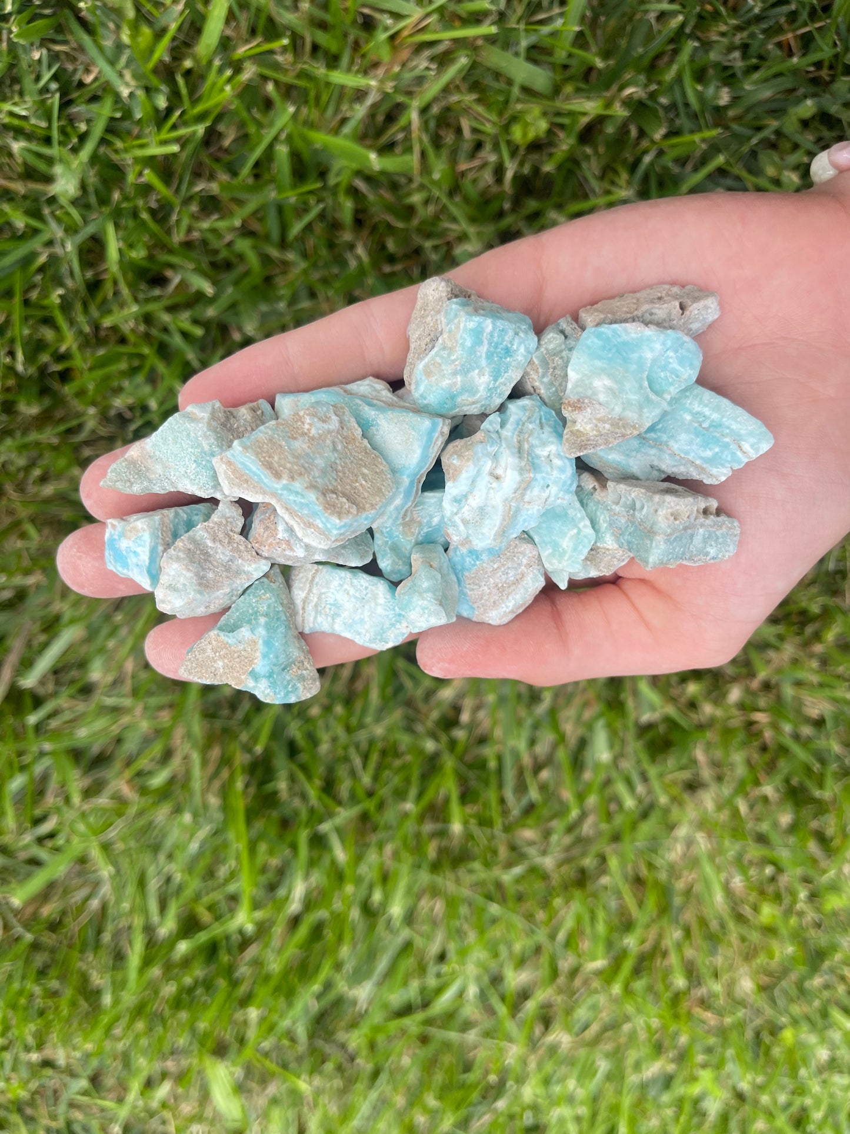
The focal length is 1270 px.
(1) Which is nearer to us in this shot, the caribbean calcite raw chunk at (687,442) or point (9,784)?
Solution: The caribbean calcite raw chunk at (687,442).
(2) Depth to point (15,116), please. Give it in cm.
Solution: 35.8 centimetres.
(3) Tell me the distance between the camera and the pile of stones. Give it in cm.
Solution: 33.9 centimetres.
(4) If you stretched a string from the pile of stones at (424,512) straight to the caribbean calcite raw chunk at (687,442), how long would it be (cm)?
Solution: 7.1 centimetres.
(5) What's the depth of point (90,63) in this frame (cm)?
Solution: 35.8 centimetres.
